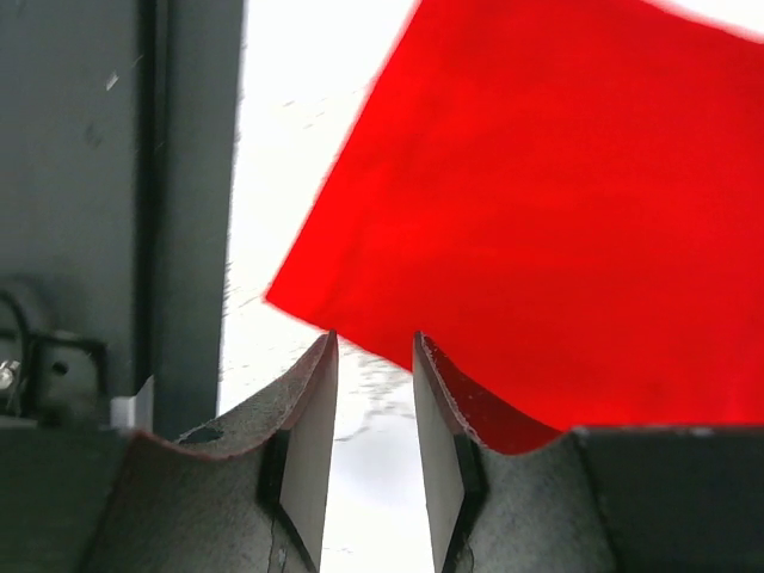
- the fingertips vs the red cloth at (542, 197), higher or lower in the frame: Lower.
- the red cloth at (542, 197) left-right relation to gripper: Right.
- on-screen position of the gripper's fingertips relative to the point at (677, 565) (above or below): Above.
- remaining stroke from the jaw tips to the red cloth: 2.5 inches.
